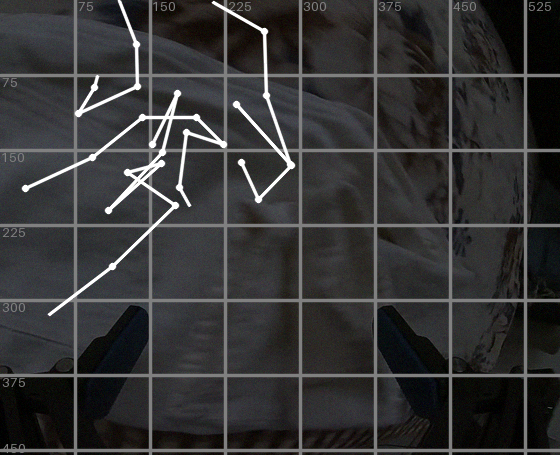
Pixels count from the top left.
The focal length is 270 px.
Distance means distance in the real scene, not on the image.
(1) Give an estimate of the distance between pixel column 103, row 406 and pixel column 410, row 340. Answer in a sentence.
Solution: Pixel column 103, row 406 and pixel column 410, row 340 are 10.6 cm apart.
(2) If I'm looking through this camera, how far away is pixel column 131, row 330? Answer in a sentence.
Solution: From where the picture was taken, pixel column 131, row 330 is about 8.5 cm away.
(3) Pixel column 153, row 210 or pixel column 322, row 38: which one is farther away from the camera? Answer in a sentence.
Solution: Between pixel column 153, row 210 and pixel column 322, row 38, the one lying at greater depth is pixel column 322, row 38.
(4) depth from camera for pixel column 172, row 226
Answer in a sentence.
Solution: In this image, the depth of pixel column 172, row 226 is roughly 13.8 cm.
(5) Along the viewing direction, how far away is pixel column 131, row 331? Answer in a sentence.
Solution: The depth of pixel column 131, row 331 is 8.5 cm.
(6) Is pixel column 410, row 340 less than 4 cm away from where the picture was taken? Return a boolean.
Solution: False
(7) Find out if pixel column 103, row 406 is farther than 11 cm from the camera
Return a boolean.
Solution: False
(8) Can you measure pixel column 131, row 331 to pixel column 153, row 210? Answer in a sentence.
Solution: A straight line from pixel column 131, row 331 to pixel column 153, row 210 would be 7.0 cm long.
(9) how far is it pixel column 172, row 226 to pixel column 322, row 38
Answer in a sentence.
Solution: Measured point to point, pixel column 172, row 226 and pixel column 322, row 38 are 16.3 cm apart.
